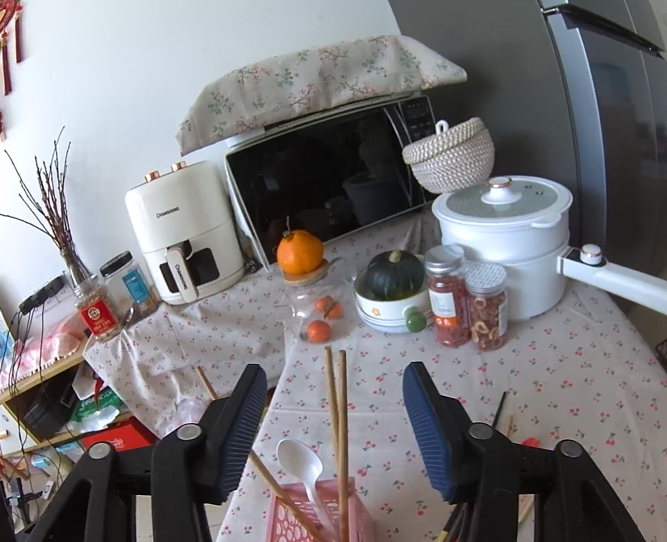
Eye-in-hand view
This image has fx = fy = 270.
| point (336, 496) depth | 8.6 inches |
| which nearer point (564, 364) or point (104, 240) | point (564, 364) |
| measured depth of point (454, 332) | 17.5 inches |
